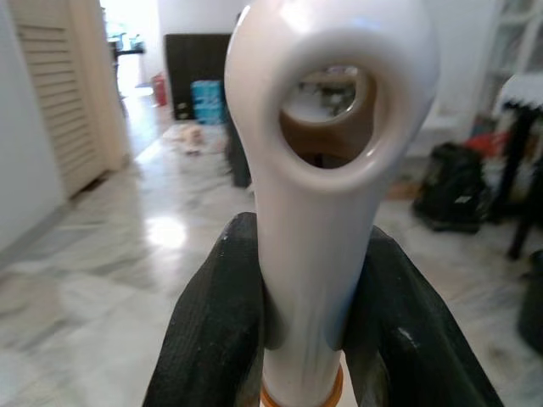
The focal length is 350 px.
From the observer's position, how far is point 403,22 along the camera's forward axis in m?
0.07

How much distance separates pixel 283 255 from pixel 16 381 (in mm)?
1196

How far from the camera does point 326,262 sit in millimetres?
61

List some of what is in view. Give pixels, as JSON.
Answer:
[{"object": "short broom handle", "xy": [327, 127]}]

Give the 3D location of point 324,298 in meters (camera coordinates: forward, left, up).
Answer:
(0.066, -0.009, -0.019)

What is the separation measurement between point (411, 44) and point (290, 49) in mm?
25

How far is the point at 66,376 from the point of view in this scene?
0.92 meters

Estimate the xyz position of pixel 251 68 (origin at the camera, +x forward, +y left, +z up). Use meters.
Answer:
(0.076, 0.005, 0.029)

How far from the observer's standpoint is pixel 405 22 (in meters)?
0.07

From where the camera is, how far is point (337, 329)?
0.247ft

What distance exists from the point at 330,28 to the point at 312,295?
5.2cm

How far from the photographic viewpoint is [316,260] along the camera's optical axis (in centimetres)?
6.1

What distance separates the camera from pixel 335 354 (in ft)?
0.28

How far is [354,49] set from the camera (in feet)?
0.23
